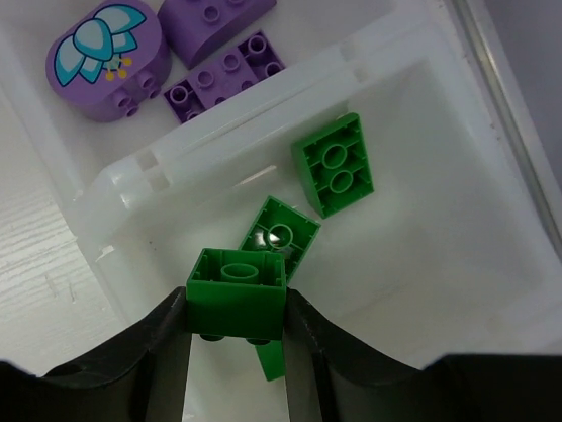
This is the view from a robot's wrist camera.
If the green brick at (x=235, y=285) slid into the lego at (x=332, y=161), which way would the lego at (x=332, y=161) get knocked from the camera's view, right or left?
right
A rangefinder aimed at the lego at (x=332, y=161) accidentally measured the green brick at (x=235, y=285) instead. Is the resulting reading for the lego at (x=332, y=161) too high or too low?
too low
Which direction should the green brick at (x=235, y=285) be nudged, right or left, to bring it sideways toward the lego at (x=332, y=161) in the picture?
right
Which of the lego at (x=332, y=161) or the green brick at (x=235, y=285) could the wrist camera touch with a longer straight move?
the lego
